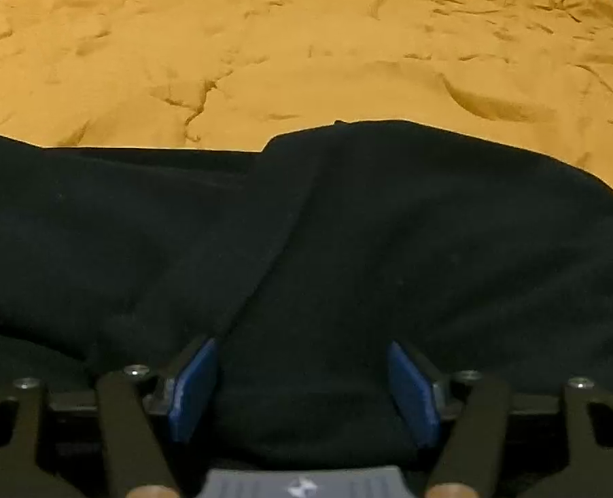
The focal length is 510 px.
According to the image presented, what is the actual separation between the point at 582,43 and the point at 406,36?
34.2cm

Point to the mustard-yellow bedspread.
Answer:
[310,26]

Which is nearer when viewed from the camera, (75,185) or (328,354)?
(328,354)

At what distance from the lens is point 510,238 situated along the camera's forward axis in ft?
0.523

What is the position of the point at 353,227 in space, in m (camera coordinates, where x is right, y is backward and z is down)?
(0.016, -0.170, -0.007)

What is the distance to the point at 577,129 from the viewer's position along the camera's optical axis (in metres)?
0.316

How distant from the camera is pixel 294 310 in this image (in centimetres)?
15.1

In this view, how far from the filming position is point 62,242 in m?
0.180

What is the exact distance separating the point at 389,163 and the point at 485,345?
8.0 cm

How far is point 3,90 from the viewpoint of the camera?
0.449 m

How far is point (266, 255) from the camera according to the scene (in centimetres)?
16.2

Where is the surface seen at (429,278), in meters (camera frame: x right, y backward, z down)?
(0.039, -0.156, 0.010)

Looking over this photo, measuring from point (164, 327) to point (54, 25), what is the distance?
2.658 ft

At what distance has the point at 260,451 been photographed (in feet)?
0.399

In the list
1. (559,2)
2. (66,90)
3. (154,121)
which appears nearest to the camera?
(154,121)

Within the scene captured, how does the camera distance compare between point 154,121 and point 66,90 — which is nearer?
point 154,121

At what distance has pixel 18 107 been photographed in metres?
0.400

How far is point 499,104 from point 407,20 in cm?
43.4
